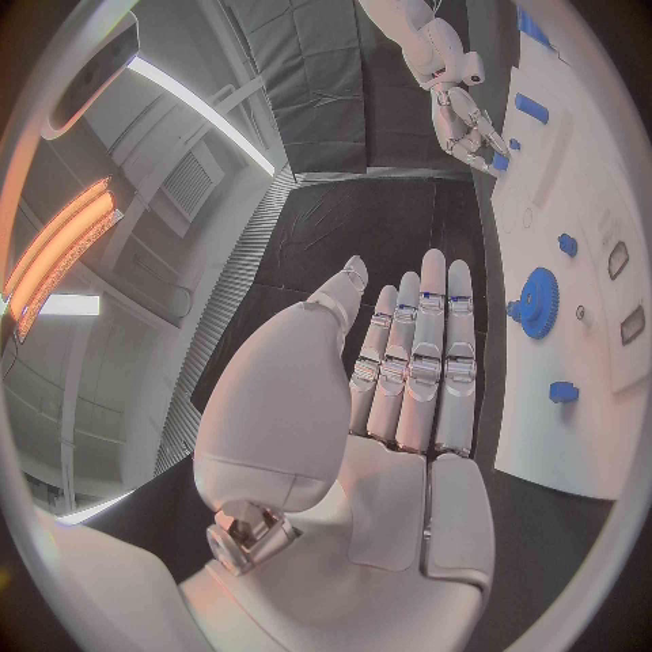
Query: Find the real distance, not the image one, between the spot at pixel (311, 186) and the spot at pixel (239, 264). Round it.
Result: around 71 cm
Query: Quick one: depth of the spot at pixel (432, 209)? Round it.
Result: around 81 cm
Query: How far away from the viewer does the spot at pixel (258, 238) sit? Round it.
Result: around 126 cm
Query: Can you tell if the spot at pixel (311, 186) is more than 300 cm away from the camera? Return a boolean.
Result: false
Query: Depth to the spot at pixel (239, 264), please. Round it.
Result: around 126 cm
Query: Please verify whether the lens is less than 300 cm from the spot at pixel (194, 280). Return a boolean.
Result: true
